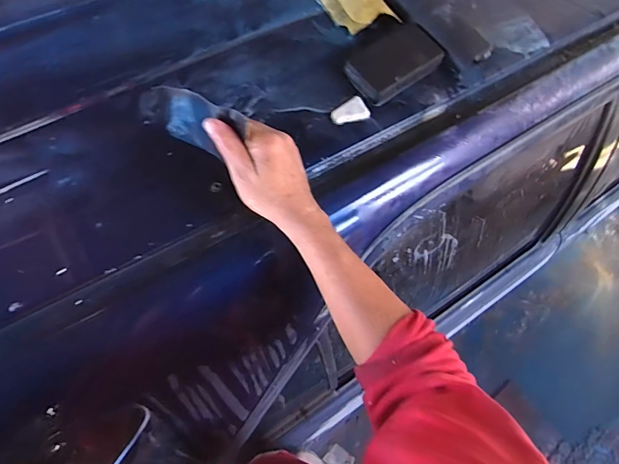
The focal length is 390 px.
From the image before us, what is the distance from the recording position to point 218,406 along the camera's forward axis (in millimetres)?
533

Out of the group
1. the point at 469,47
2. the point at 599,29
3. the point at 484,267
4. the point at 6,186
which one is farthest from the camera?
the point at 484,267

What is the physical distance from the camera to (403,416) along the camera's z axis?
32.6cm

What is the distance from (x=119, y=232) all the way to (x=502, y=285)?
104.1 cm

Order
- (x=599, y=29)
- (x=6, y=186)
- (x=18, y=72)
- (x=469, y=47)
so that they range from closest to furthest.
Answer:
(x=6, y=186), (x=18, y=72), (x=469, y=47), (x=599, y=29)

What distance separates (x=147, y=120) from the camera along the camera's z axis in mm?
489

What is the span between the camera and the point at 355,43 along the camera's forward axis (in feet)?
1.868

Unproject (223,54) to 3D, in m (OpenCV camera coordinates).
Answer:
(-0.119, -0.246, 0.543)

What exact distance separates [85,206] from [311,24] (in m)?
0.410

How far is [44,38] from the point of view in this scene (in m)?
0.527

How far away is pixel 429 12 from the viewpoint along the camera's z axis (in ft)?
1.937

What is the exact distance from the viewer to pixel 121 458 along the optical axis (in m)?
0.482

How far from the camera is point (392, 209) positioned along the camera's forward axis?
536 millimetres

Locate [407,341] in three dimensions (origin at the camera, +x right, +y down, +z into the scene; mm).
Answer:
(93, 104, 370)

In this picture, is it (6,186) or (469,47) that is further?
(469,47)

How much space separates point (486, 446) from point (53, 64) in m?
0.650

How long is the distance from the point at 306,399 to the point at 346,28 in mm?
702

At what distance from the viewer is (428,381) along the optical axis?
35.4cm

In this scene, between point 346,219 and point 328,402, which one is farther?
point 328,402

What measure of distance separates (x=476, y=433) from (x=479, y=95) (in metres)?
0.511

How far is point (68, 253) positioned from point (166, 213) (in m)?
0.110

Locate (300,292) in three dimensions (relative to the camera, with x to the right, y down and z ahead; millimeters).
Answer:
(-12, 79, 507)

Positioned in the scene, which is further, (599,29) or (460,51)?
(599,29)
